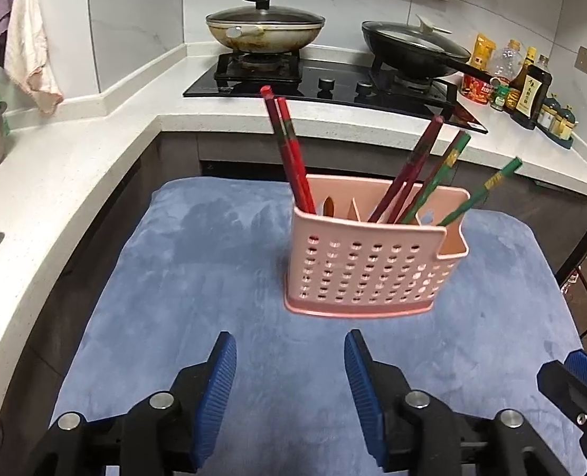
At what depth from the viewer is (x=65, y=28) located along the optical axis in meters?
0.445

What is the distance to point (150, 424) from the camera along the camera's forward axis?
0.210 ft

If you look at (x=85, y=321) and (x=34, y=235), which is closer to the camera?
(x=34, y=235)

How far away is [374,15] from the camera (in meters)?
0.906

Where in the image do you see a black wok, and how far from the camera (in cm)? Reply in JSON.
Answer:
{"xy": [414, 46], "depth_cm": 65.8}

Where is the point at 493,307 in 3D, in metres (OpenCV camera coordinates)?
(0.277, 0.093, 0.380)

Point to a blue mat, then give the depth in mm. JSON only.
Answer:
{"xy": [209, 280], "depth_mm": 382}

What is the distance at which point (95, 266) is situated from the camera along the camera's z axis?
44.4 centimetres

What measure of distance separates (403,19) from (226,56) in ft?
2.136

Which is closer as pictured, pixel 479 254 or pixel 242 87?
pixel 479 254

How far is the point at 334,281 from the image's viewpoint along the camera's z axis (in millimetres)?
319

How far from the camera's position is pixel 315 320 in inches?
13.99

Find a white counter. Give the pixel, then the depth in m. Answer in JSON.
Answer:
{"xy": [40, 186], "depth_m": 0.409}

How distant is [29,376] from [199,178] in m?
0.409

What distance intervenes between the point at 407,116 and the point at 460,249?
1.590 feet

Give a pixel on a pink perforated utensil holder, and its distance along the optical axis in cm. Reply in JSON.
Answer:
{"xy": [371, 264], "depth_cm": 29.7}

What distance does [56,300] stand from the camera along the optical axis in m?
0.342

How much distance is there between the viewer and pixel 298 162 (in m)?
0.240

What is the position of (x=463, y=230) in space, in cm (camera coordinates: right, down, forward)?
(28.3, -1.6, 48.9)

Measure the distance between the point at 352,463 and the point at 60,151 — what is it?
2.215 ft

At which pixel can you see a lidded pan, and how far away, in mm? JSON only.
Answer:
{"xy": [264, 25], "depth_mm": 640}

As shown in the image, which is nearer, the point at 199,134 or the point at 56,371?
the point at 56,371
